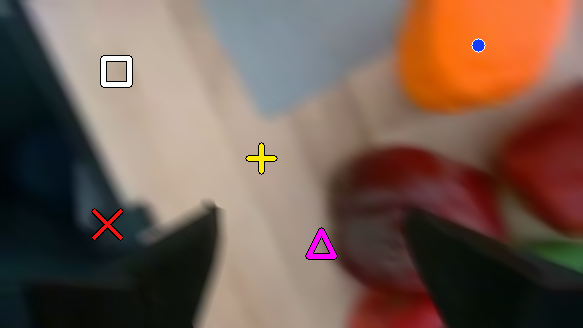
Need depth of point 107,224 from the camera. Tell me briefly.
23.3 centimetres from the camera.
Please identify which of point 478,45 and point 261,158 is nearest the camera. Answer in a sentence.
It's point 478,45.
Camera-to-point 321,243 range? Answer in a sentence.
Point 321,243 sits about 20.8 centimetres away.
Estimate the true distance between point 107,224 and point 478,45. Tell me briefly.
About 26.9 centimetres, straight-line.
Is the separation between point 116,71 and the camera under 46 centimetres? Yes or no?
yes
